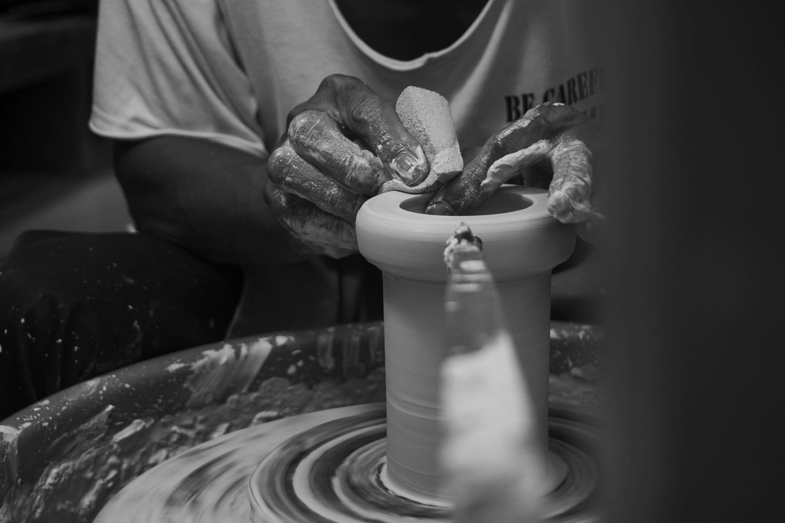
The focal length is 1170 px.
Query: Please report the distance between the lens and the pottery tool at pixel x=430, y=136.
(a) 74.2 cm (b) 52.5 cm
Result: a
Query: Checking: how far is the clay cylinder from my camera right now?
(a) 34.7 cm (b) 69.6 cm
Result: b
Query: Compare the depth of pixel x=731, y=51 and pixel x=192, y=325; which is closer to the camera?
(a) pixel x=731, y=51 (b) pixel x=192, y=325
Result: a
Query: What's the depth to pixel x=98, y=331?
(a) 181.3 cm (b) 86.6 cm
Result: b
